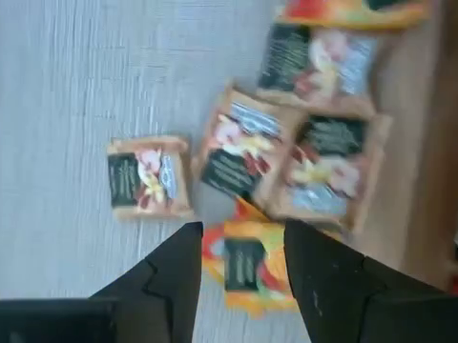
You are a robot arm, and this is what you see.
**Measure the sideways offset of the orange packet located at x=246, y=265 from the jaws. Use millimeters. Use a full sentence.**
The left/right gap between the gripper fingers and the orange packet located at x=246, y=265 measures 13 millimetres to the right.

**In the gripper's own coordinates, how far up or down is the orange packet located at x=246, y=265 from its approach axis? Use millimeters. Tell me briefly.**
Move the gripper 73 millimetres down.

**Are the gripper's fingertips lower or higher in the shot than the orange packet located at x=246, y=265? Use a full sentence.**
In the shot, the gripper's fingertips appear higher than the orange packet located at x=246, y=265.

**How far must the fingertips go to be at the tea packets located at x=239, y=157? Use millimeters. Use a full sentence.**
The tea packets located at x=239, y=157 are located 109 millimetres from the end effector's fingertips.

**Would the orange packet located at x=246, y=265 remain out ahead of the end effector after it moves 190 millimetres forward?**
no

